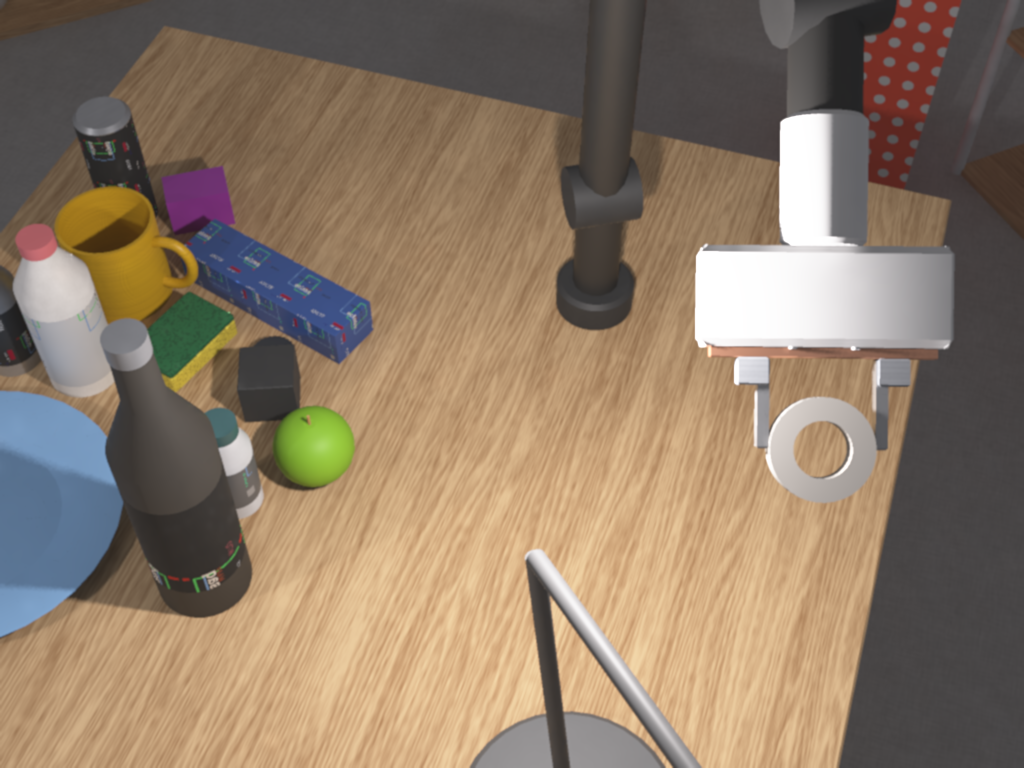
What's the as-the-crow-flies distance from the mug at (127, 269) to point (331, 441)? 0.9 ft
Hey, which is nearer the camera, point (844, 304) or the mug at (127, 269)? point (844, 304)
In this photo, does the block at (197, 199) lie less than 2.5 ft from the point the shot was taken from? no
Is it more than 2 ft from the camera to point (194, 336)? yes
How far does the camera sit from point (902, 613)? 6.0 ft
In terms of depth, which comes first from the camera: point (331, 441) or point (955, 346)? point (331, 441)
